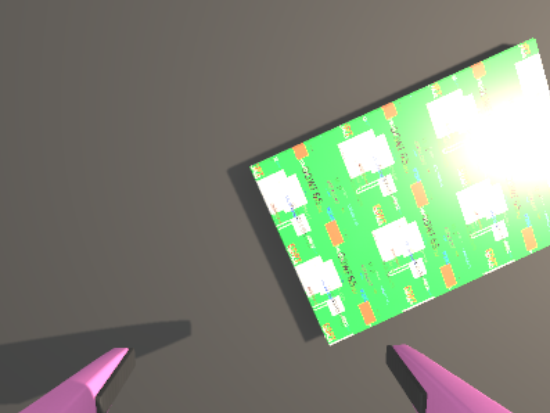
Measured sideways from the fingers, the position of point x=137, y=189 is 73 millimeters to the left.
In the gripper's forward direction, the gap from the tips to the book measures 72 millimeters.
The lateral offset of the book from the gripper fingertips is 100 millimeters to the right.
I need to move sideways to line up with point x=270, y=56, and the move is 6 millimeters to the right.
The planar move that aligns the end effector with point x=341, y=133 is 47 millimeters to the right and 98 millimeters up.
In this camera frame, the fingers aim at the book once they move up.
